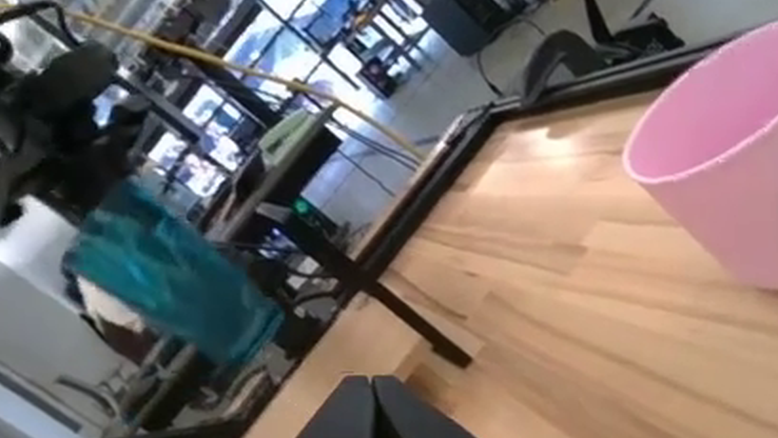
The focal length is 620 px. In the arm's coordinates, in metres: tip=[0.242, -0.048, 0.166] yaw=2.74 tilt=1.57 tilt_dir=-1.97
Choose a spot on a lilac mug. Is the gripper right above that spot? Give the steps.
Lilac mug: at (771, 145)
Going straight down, the gripper lands: below the picture
Gap right in the picture ≈ 0.124 m
Gap up in the picture ≈ 0.137 m
Picture right, in the arm's axes = (cos(yaw), sin(yaw)) = (cos(2.74), sin(2.74)) = (-0.920, 0.391)
Picture up, in the arm's axes = (-sin(yaw), cos(yaw)) = (-0.391, -0.920)
Move = gap right × picture right + gap up × picture up = 0.124 × (-0.920, 0.391) + 0.137 × (-0.391, -0.920) = (-0.168, -0.078) m
Target = tip + move = (0.242, -0.048) + (-0.168, -0.078) = (0.074, -0.126) m
Length of the move = √((-0.168)² + (-0.078)²) = 0.185 m
Lined up (within 0.02 m)? 0.185 ≥ 0.02, so no
